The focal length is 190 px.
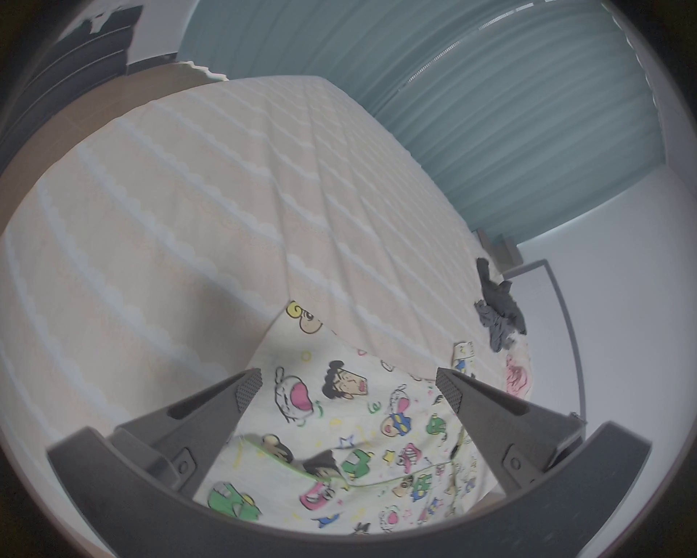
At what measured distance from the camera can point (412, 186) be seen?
2.113ft

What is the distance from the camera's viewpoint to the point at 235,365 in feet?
0.473

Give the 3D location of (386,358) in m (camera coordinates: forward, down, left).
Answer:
(0.259, 0.115, -0.056)

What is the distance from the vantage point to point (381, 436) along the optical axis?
0.628 ft

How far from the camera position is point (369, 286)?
293 millimetres

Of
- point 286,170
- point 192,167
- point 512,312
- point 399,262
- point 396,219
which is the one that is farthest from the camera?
point 512,312

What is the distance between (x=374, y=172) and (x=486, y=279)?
718 millimetres

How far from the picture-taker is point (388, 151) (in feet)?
2.118

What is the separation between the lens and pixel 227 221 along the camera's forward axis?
0.187m

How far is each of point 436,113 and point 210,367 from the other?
1436mm

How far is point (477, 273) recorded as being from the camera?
80.9 cm

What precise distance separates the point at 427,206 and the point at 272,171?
598 mm

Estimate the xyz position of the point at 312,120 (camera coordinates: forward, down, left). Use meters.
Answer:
(0.382, -0.397, 0.091)

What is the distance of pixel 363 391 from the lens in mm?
201

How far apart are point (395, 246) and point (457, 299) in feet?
0.965

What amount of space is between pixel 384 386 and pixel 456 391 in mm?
169

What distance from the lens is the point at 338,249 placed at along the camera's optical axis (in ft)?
0.910

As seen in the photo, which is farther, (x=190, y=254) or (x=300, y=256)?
(x=300, y=256)

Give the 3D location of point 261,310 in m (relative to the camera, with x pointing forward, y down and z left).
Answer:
(0.179, 0.032, 0.088)

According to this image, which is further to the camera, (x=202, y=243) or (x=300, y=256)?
(x=300, y=256)

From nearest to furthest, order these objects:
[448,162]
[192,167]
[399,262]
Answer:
[192,167]
[399,262]
[448,162]

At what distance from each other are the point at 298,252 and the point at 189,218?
13.3 centimetres

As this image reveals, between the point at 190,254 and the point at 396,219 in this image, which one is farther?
the point at 396,219
